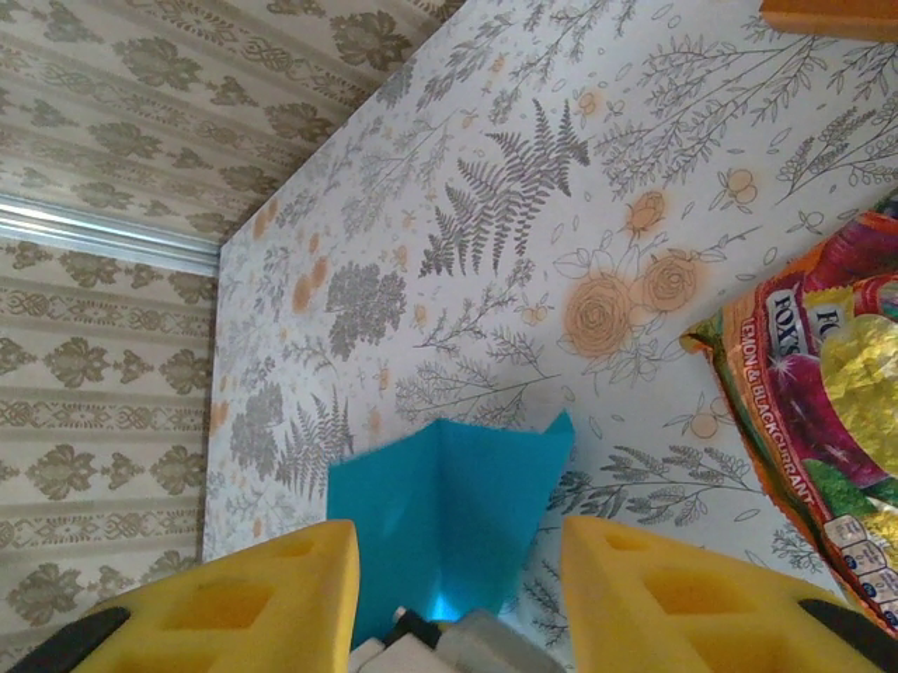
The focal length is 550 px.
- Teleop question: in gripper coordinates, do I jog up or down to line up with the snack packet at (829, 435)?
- Shift down.
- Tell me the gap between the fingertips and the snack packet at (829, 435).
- Estimated at 146 mm.
